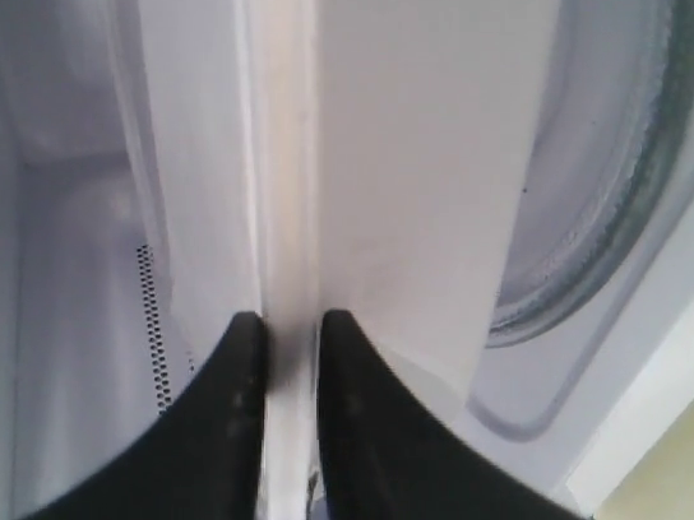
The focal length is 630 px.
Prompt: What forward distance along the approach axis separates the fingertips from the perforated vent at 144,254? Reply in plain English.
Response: Depth-wise, along the approach, the perforated vent at 144,254 lies in front of the fingers by 221 millimetres.

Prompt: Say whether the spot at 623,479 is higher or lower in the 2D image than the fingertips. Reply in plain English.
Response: The spot at 623,479 is lower in the 2D image.

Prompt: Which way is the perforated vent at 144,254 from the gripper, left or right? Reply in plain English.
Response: Aligning the TCP with the perforated vent at 144,254 requires a shift to the left.

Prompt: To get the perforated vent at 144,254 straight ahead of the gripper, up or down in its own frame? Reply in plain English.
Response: In gripper coordinates, pointing straight at the perforated vent at 144,254 requires the gripper to move down.

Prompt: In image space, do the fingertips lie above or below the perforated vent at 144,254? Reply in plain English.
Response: In the picture, the fingertips are below the perforated vent at 144,254.

